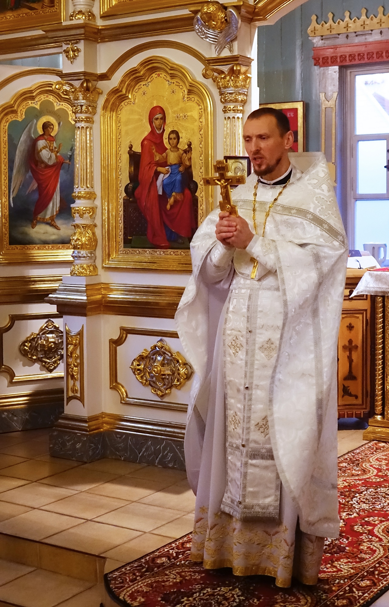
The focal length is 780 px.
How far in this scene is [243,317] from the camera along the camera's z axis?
320cm

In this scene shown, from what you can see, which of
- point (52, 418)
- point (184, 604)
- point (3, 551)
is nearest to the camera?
point (184, 604)

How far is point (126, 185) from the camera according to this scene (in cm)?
520

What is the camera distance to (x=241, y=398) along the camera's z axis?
10.5 feet

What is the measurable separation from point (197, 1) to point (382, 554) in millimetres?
3324

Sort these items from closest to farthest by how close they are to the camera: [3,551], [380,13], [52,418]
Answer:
[3,551] → [52,418] → [380,13]

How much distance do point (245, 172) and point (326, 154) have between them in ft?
12.6

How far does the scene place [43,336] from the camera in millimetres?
6148

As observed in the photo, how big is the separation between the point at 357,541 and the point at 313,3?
5.98m

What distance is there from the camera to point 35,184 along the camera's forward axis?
6.10m

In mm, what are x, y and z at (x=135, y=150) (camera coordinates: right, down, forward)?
(-388, -1005, 5141)

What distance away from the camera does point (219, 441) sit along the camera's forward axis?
3.28 m

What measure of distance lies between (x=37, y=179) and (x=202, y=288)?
10.2 feet

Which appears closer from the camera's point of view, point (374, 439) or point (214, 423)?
point (214, 423)

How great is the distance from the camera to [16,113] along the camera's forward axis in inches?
237

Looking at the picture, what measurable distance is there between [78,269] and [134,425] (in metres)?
1.11

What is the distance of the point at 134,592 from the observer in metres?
3.23

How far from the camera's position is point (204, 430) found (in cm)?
346

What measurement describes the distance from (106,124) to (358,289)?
2.18m

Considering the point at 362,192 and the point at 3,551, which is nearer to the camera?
the point at 3,551

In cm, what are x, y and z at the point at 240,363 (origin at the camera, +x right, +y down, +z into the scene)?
(19, 25, 320)

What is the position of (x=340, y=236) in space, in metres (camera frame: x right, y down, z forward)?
(0.58, -0.27, 3.09)

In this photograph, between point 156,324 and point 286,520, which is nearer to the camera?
point 286,520
